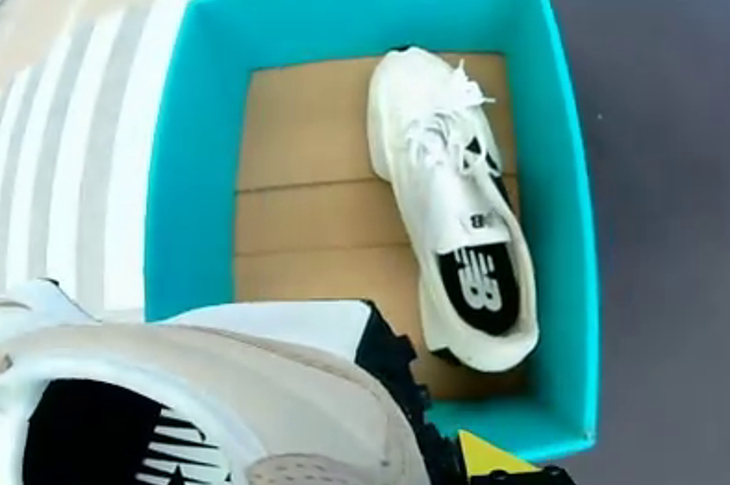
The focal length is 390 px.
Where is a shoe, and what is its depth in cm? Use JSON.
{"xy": [434, 149], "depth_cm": 27.9}
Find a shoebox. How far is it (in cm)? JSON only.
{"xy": [269, 208], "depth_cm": 35.6}
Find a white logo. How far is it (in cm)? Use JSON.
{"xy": [478, 287], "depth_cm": 31.6}
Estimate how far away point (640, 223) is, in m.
0.373
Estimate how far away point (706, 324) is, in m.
0.373
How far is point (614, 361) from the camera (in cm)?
36.8
